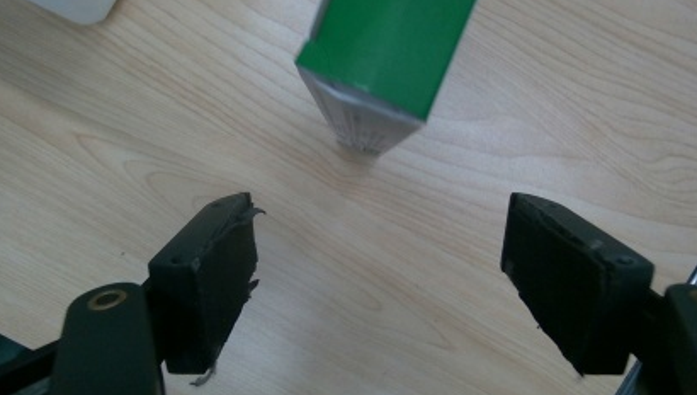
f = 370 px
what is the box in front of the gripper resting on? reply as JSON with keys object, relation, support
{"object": "box", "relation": "on", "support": "light wood-grain surface"}
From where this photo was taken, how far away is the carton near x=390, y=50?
6.5cm
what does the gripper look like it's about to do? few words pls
Probably grasping the box ahead
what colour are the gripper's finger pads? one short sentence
The finger pads are black.
